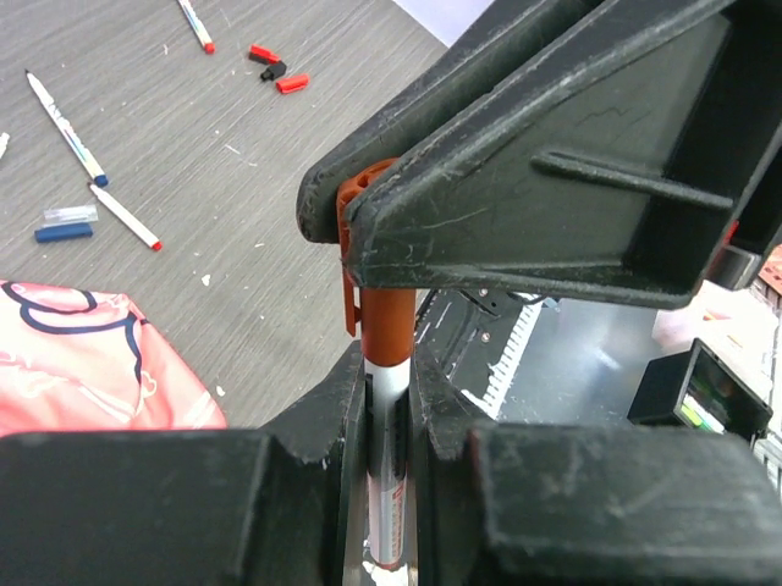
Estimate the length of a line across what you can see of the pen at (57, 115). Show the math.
Real size: about 13.6 cm
Edges: (26, 69), (104, 185)
Size in the image = sqrt((104 - 26)^2 + (185 - 69)^2) = 140 px
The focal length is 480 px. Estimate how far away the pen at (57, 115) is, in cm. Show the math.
Distance from the camera = focal length * real size / size in the image = 480 * 13.6 / 140 = 46.6 cm
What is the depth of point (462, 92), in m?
0.088
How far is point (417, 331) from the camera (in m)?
0.529
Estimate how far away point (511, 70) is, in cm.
9.1
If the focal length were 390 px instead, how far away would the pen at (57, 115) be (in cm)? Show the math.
Distance from the camera = focal length * real size / size in the image = 390 * 13.6 / 140 = 37.9 cm
